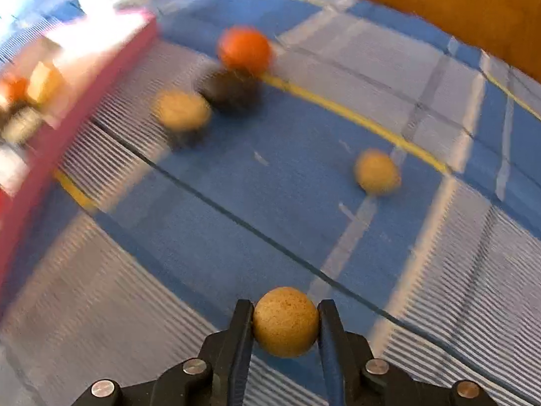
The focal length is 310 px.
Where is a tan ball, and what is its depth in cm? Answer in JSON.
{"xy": [284, 318], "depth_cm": 10.5}
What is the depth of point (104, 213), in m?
0.164
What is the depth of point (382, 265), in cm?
15.8
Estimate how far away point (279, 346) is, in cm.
10.4
